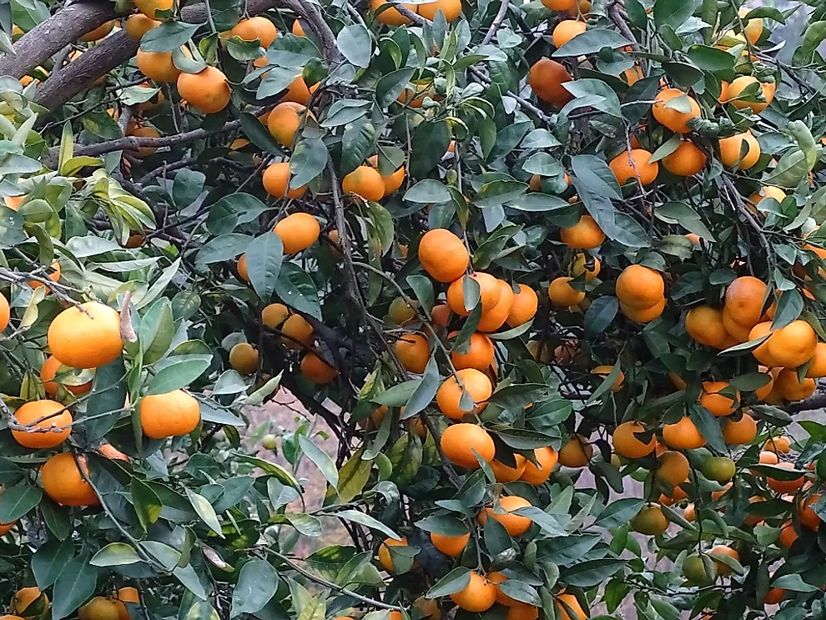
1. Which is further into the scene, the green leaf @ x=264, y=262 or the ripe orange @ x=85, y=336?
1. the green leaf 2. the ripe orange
1
